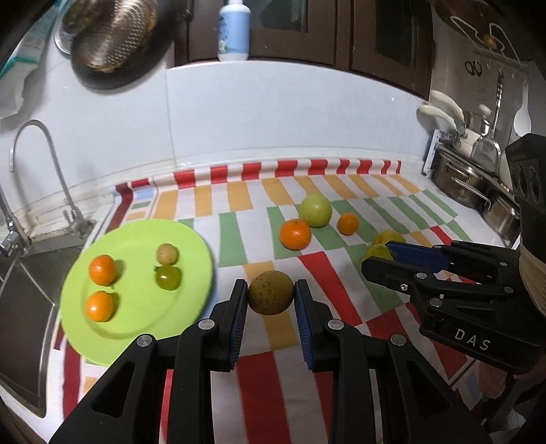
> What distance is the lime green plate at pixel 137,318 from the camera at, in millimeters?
177 millimeters from the camera.
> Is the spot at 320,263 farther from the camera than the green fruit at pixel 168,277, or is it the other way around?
Looks like the spot at 320,263.
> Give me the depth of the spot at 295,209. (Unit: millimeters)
346 millimeters.
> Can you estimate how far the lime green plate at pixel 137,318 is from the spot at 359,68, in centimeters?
Around 66.4 centimeters, point to point.
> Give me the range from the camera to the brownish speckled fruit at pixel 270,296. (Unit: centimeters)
Roughly 11.0 centimeters from the viewpoint.
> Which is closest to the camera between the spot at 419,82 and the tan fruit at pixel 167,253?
The tan fruit at pixel 167,253 is closest.
